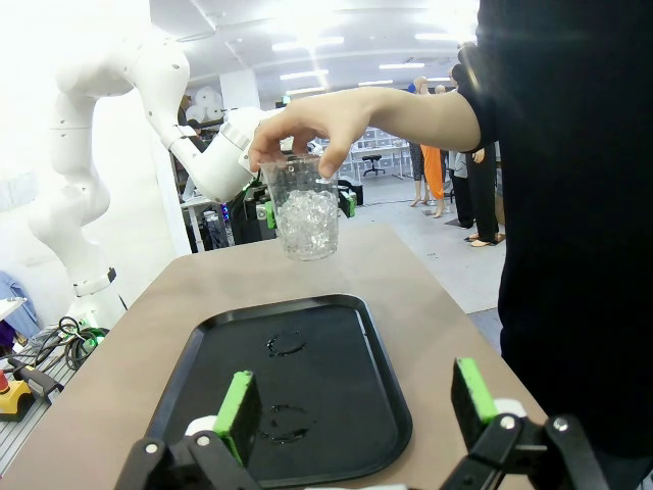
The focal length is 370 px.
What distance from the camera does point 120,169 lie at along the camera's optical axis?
5.761 feet

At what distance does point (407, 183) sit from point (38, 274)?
17.439 ft

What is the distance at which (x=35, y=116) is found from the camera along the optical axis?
1579 mm

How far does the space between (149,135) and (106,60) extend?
1.257 metres

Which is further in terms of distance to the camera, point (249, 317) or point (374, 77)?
point (374, 77)

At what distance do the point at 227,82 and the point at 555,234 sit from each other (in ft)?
19.302

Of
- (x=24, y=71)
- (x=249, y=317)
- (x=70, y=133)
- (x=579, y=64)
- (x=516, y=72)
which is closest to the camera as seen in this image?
(x=579, y=64)

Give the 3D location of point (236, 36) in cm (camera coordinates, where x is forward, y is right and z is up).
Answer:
(406.5, -104.5, 279.4)

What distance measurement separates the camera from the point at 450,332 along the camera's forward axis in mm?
418

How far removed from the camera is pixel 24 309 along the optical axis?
6.053 ft

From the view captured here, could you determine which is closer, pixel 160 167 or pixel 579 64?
pixel 579 64

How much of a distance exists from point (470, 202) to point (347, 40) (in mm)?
3144

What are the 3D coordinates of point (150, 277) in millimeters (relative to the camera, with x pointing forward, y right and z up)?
(1966, -955, -113)

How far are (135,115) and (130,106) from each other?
60 millimetres

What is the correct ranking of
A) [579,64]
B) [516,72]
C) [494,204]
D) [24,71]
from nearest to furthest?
[579,64] < [516,72] < [24,71] < [494,204]

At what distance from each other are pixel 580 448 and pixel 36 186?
7.942 feet

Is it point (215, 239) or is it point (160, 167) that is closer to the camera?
point (160, 167)

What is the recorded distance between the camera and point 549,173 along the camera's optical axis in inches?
12.16

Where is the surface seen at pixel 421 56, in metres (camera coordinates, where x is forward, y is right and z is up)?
(5.457, 1.727, 3.357)

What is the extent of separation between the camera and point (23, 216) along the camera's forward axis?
174.3 cm

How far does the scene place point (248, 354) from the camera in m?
0.453

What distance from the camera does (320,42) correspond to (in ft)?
15.686

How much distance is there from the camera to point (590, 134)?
24.6 centimetres
